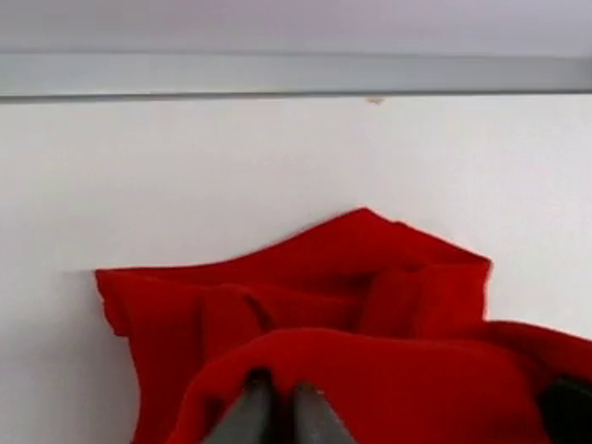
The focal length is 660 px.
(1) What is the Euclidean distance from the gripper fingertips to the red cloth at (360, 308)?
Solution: 16.7 centimetres
